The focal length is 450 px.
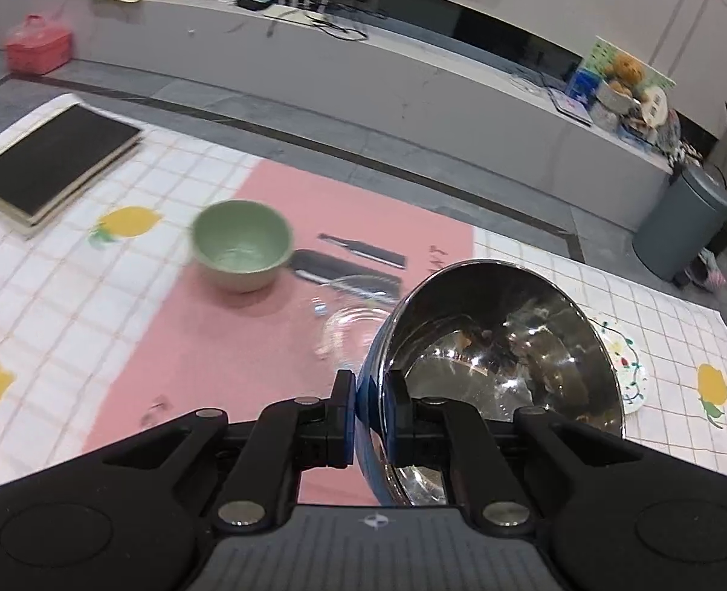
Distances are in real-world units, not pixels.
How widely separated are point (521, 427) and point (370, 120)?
4.959 feet

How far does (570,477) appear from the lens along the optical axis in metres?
0.066

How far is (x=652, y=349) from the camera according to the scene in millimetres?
508

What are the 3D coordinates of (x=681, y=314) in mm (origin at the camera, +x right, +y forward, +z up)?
(503, 586, -36)

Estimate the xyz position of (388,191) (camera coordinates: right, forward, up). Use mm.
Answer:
(73, 1279, 300)

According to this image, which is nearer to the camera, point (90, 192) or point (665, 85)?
point (90, 192)

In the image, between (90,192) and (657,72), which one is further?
(657,72)

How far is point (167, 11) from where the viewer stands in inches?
49.71

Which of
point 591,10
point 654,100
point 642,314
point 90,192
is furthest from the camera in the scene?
point 654,100

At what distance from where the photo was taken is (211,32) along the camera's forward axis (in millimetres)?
1313

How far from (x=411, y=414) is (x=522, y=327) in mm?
110

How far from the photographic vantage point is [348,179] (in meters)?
1.263

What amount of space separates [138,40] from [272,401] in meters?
1.640

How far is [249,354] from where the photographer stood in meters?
0.373

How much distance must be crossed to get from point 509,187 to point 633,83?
63.9cm

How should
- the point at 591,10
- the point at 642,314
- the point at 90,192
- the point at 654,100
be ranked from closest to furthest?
the point at 90,192 < the point at 642,314 < the point at 591,10 < the point at 654,100

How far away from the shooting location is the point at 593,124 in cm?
135.9

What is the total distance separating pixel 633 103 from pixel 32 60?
231.6 centimetres

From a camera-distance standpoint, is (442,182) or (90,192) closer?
(90,192)

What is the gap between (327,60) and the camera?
133.6 centimetres

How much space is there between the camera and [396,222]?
0.536m

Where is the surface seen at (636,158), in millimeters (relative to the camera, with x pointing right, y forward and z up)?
(965, 1335, 475)

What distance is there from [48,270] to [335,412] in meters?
0.396
